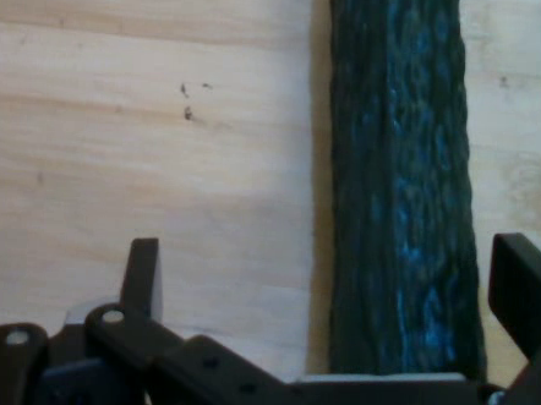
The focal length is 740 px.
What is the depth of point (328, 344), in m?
0.211
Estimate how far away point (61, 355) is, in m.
0.125
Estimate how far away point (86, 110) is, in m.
0.238
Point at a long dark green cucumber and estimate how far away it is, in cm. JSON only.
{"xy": [405, 315], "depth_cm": 17.7}
